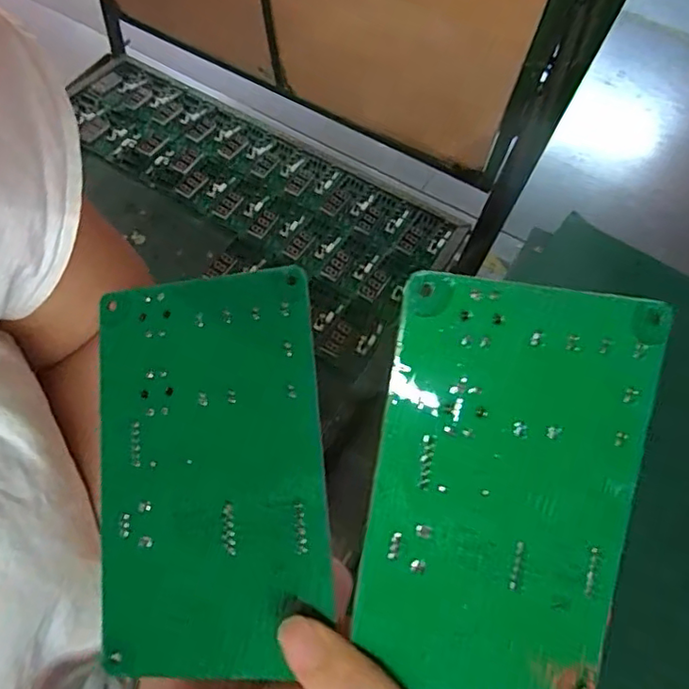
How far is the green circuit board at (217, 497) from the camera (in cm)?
18.3
